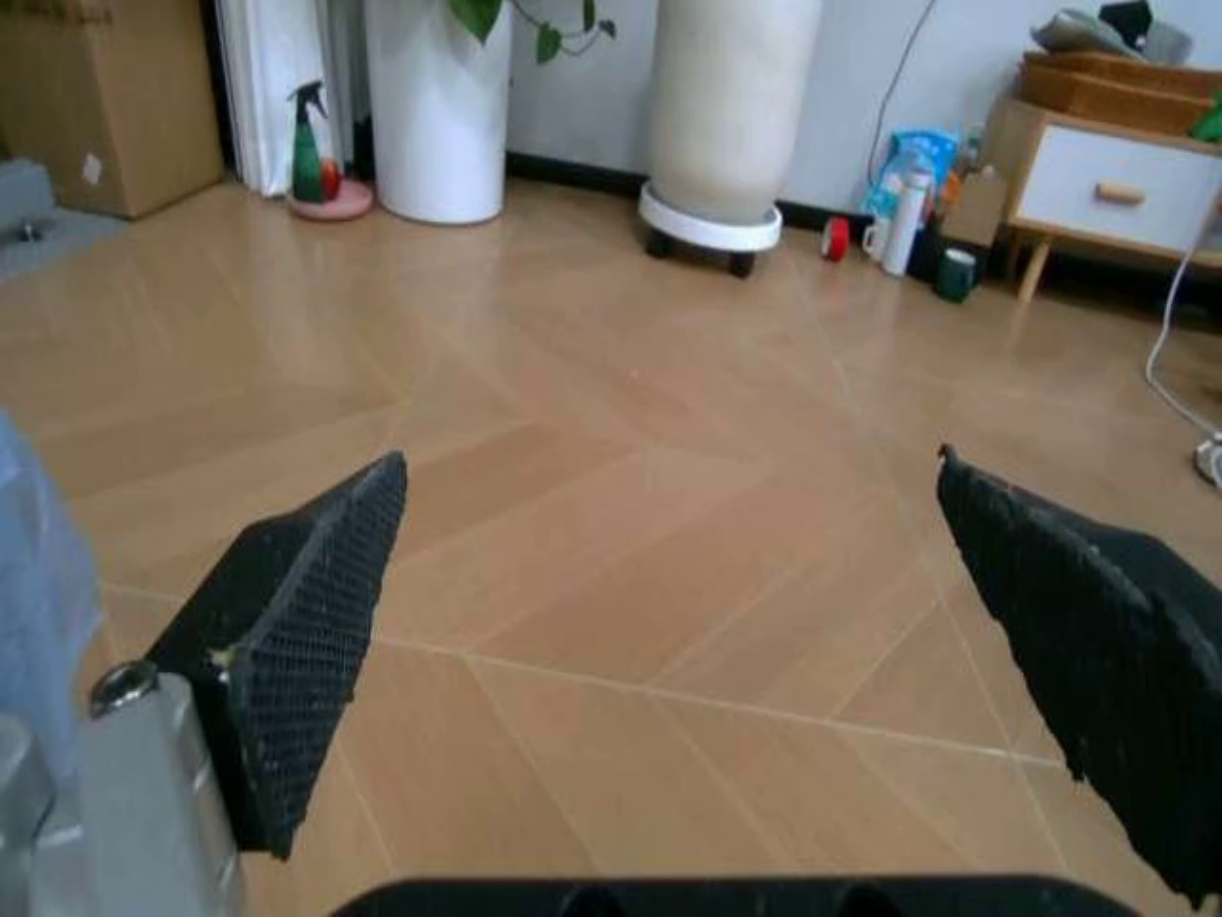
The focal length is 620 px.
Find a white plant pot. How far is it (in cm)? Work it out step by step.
Position in the image: (440, 85)
Edges: (373, 111), (506, 111)
Size in the image = 506 - 373 = 133 px
Real size: about 34.6 cm
Depth = focal length * real size / size in the image = 620 * 34.6 / 133 = 161.3 cm
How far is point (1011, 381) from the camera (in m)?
1.43
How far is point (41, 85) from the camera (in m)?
1.31
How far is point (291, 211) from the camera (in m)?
1.61
